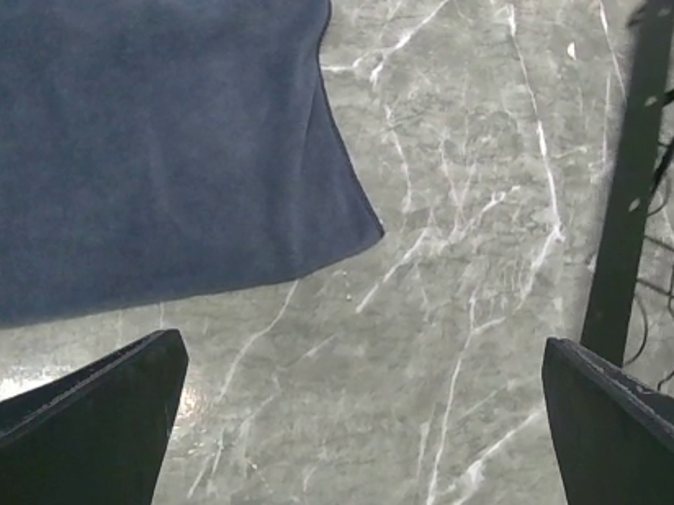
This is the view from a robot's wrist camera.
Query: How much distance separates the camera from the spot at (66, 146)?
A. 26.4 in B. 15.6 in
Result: B
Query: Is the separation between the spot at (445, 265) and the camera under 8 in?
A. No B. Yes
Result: A
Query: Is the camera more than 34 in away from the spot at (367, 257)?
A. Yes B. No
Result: B
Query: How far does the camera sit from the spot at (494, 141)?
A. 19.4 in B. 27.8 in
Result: A
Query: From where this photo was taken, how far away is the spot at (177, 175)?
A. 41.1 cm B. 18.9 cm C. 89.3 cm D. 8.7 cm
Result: A
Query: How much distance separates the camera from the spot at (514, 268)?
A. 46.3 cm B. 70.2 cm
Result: A
